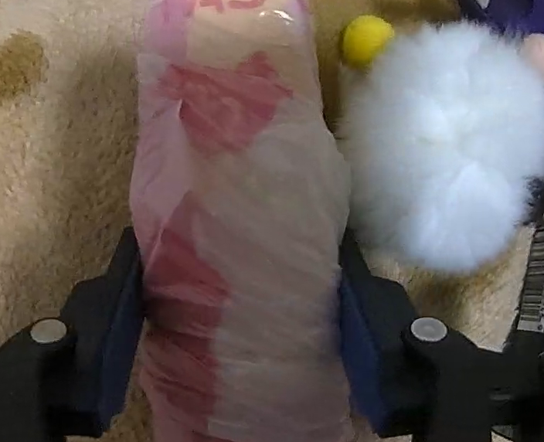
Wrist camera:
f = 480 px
closest between point column 75, row 1 and point column 346, row 286 ... point column 346, row 286
measured distance point column 346, row 286 to point column 399, row 186 ... 0.9 inches
point column 413, row 373 camera depth ... 3.1 inches
